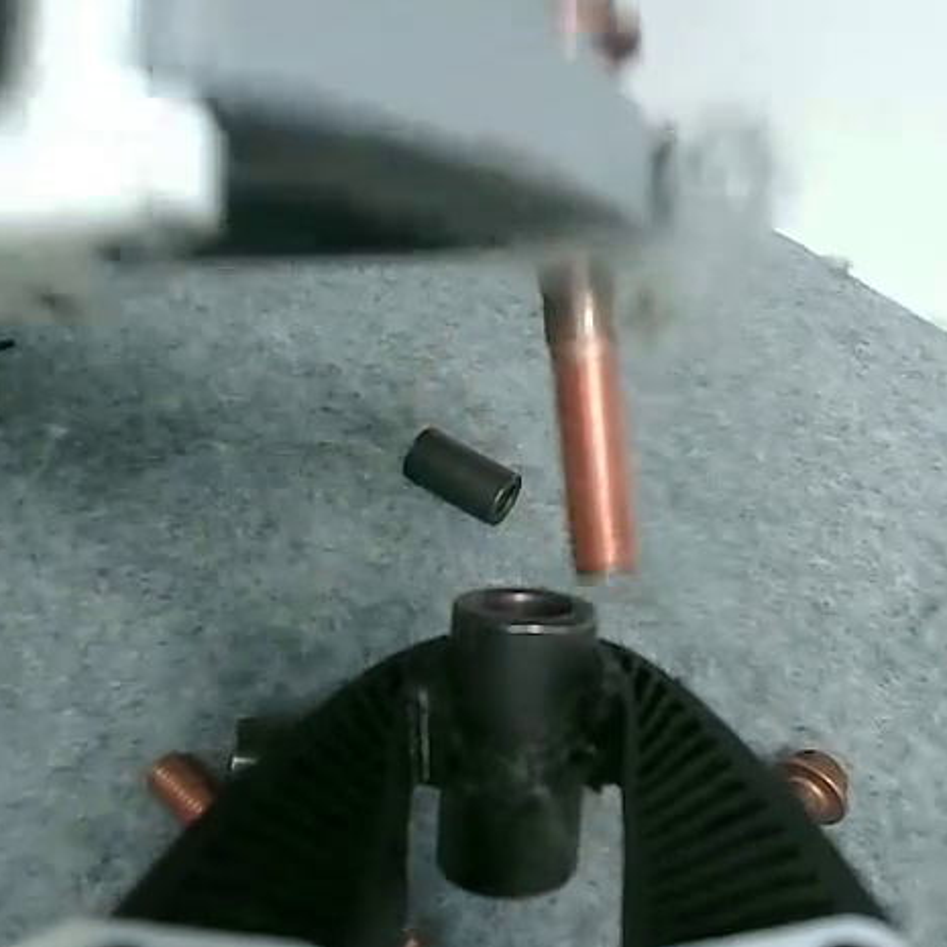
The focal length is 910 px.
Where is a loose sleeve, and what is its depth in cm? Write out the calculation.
Location: (459, 475)
Edges: (409, 447), (513, 504)
Apparent span = √((513 - 409)² + (504 - 447)²) = 119 px
Physical span ≈ 3.6 cm
Depth = focal length · physical span / apparent span = 910 · 3.6 / 119 = 27.5 cm
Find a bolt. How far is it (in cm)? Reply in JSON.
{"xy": [589, 428], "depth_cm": 11.7}
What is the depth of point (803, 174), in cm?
48.3
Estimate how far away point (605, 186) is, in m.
0.09
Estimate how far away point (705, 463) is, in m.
0.33
